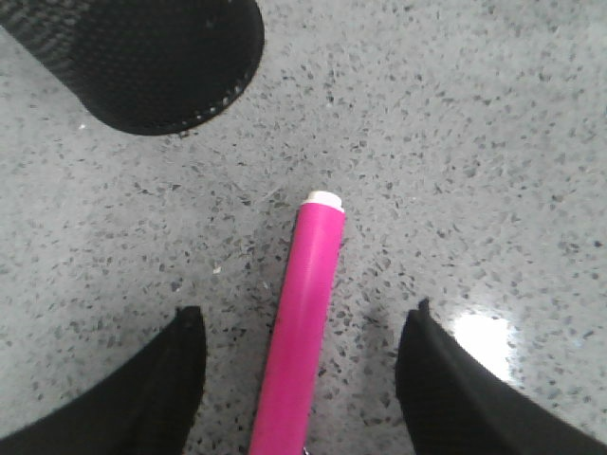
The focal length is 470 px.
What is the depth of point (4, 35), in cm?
21.2
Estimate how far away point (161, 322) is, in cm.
16.1
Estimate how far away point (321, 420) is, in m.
0.147
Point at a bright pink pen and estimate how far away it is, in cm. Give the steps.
Location: (287, 389)
Opposite edges: (276, 320), (322, 330)
Apparent span = √((322 - 276)² + (330 - 320)²) = 47 px
Physical span ≈ 1.5 cm
Distance = focal length × physical span / apparent span = 470 × 1.5 / 47 = 15.0 cm
